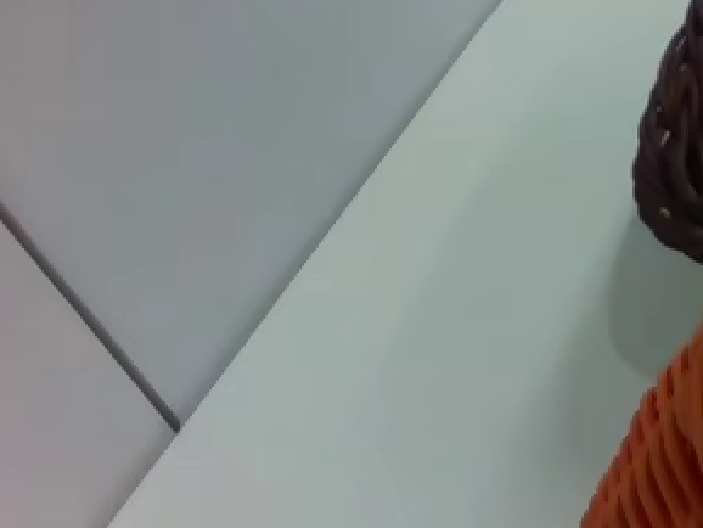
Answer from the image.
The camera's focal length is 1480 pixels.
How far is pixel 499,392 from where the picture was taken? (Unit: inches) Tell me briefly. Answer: The estimated depth of pixel 499,392 from the camera is 20 in.
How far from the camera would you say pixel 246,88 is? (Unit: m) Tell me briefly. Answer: In this image, the depth of pixel 246,88 is roughly 0.53 m.
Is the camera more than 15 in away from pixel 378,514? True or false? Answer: true
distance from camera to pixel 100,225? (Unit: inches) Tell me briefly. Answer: Along the camera's viewing axis, pixel 100,225 is 19 in out.
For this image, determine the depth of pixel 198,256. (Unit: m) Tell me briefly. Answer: Pixel 198,256 sits 0.53 m from the camera.
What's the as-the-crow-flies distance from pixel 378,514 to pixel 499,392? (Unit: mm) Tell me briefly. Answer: Pixel 378,514 and pixel 499,392 are 59 mm apart.
